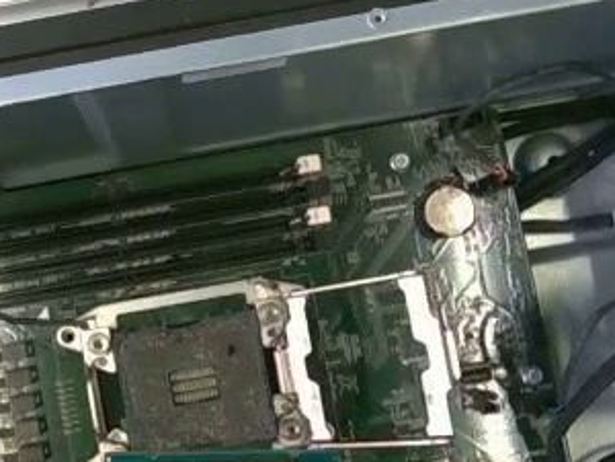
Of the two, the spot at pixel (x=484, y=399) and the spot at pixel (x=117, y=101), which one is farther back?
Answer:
spot at pixel (x=484, y=399)
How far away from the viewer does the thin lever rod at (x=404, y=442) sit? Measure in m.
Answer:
0.333
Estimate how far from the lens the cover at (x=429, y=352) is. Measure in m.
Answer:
0.340
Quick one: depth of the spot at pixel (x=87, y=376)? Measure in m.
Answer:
0.315
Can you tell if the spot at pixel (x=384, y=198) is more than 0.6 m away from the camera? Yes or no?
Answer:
no
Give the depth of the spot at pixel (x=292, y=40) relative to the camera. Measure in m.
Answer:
0.190
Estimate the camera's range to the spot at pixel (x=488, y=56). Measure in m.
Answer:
0.261
